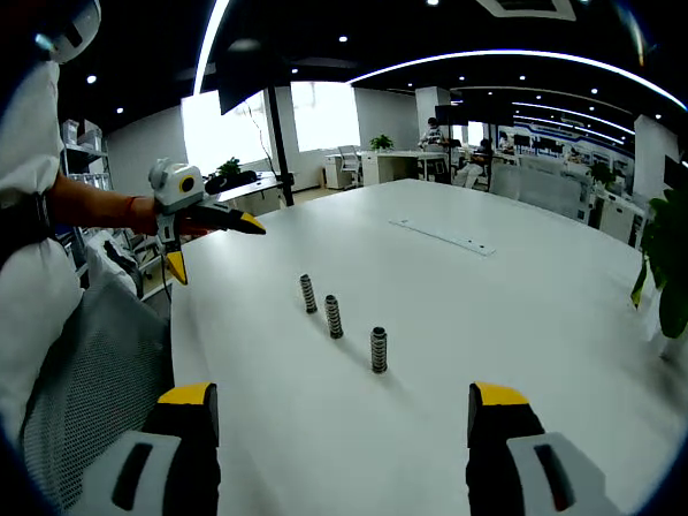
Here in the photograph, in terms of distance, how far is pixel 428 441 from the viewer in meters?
0.16

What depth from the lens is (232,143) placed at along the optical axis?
3.85 metres

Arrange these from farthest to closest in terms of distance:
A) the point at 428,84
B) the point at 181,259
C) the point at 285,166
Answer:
the point at 428,84 > the point at 285,166 > the point at 181,259

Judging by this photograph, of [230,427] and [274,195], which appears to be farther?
[274,195]

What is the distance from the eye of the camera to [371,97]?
16.531 ft

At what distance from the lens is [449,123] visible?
295.8 centimetres

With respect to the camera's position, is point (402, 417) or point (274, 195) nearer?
point (402, 417)

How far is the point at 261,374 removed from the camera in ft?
0.80

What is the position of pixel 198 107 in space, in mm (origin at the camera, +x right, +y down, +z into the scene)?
(-2640, -2810, 3234)

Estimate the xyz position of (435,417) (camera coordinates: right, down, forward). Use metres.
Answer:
(0.085, 0.145, 0.177)

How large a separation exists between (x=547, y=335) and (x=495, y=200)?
0.74 metres

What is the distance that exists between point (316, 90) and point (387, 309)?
555.1 centimetres

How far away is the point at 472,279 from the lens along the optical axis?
0.37 meters

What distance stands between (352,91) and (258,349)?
6.05 m

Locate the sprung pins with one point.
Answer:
(335, 317)

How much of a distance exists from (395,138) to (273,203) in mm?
4450

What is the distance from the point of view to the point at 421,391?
0.21 m

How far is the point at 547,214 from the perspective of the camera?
65.8 centimetres
